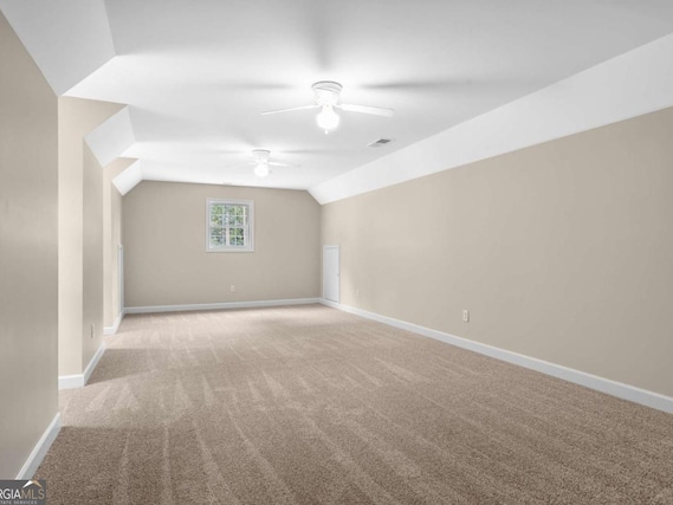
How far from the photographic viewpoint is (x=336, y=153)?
6.71m

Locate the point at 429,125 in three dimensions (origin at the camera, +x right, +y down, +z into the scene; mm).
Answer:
(1159, -1564, 5186)

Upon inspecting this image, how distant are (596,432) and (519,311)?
1896 mm

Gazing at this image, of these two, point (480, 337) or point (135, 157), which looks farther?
point (135, 157)

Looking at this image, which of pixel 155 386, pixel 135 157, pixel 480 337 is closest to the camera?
pixel 155 386

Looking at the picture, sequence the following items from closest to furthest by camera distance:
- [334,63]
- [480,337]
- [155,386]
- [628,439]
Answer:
[628,439], [334,63], [155,386], [480,337]

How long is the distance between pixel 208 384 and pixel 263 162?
3723 mm

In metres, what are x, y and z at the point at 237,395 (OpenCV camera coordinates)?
(-0.89, 1.29, 3.84)

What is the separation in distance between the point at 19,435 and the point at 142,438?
79 centimetres

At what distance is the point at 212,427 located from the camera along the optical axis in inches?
124

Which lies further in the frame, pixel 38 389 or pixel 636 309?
pixel 636 309

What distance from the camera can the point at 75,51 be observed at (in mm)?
2807

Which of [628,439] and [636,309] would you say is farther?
[636,309]

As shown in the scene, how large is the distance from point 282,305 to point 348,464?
7.59 meters

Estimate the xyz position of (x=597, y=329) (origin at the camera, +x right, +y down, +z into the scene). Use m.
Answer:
(2.41, 0.71, 3.81)

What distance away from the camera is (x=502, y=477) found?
7.80ft

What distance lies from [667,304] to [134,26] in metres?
4.44

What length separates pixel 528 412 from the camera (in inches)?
131

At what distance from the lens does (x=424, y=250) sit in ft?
21.2

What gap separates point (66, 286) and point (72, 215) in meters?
0.68

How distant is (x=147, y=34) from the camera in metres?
2.98

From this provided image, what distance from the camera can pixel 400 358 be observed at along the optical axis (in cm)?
506

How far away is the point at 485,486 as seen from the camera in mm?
2293
